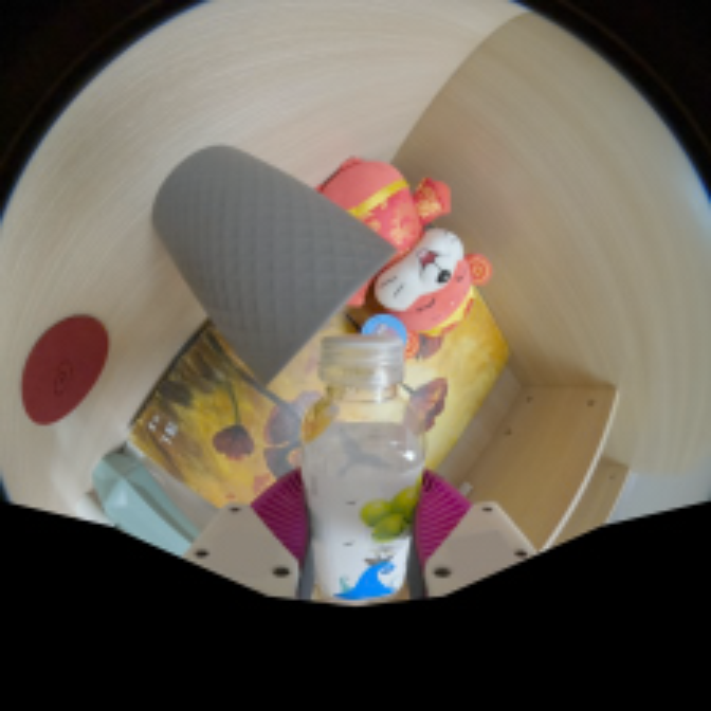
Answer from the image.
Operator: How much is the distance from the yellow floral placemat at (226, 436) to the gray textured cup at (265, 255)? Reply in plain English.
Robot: The estimated distance from the gray textured cup at (265, 255) to the yellow floral placemat at (226, 436) is 26.5 cm.
